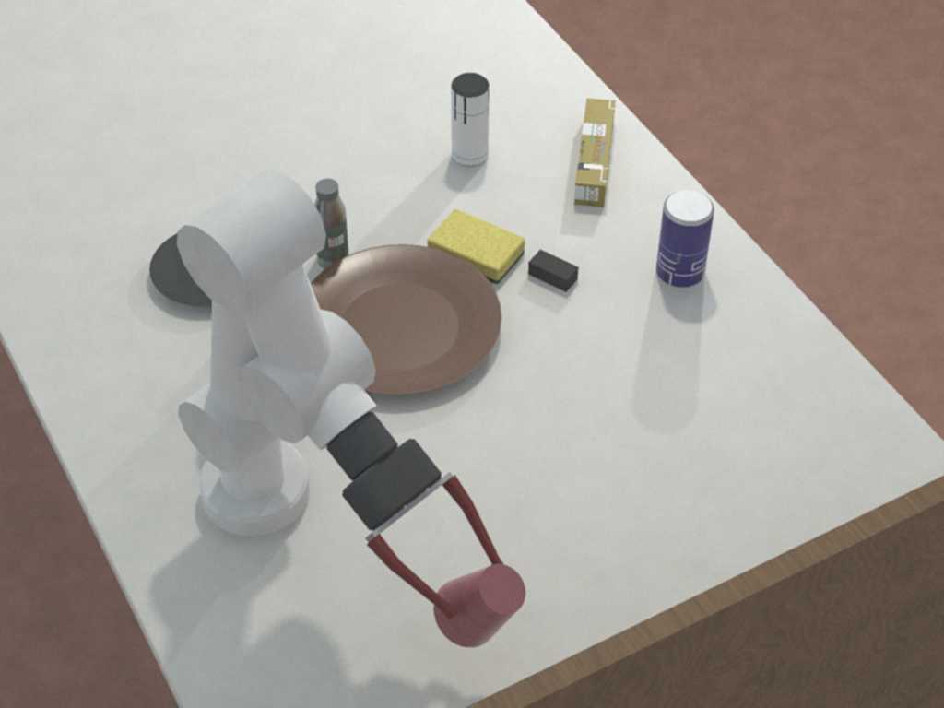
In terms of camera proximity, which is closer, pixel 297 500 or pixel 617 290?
pixel 297 500

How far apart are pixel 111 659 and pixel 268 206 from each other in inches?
53.95

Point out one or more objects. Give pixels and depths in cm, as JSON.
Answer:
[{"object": "sponge", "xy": [478, 244], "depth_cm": 222.1}, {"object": "cup", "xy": [480, 604], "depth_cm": 167.2}]

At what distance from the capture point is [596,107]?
7.858ft

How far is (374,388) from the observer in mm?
2062

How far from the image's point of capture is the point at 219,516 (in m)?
1.92

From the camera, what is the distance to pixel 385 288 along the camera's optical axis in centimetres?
220.2

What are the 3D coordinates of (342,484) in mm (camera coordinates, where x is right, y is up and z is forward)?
(-155, -156, 1988)

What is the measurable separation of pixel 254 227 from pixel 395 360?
57.7 cm

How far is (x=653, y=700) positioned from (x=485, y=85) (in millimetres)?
1179

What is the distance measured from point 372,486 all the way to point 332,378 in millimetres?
118

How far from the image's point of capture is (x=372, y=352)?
2125mm

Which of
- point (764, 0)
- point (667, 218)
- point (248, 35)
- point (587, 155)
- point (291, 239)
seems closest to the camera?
point (291, 239)

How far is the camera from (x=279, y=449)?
6.244 feet

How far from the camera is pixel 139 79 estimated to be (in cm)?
250.0

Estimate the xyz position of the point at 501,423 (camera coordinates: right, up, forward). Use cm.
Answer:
(3.7, -8.6, 205.1)

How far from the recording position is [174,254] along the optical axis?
2.23 metres

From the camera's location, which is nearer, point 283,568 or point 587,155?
point 283,568
